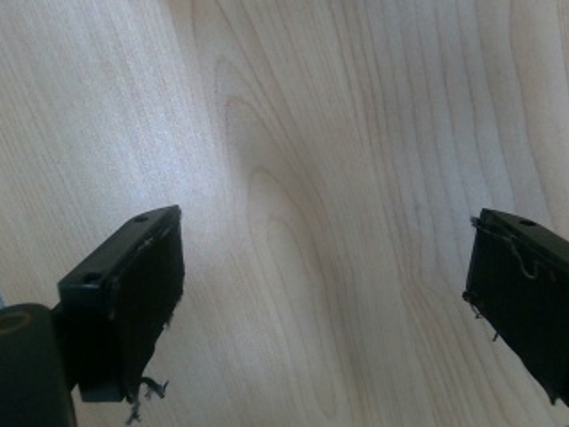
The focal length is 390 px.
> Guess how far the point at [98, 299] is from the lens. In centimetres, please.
6.5 cm.
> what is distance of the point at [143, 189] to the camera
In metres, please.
0.160 m.
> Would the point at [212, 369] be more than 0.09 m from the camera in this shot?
Yes.
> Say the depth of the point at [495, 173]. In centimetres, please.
16.3 cm.
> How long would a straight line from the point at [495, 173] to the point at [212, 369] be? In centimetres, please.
15.3 cm.
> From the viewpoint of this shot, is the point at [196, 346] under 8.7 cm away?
No.
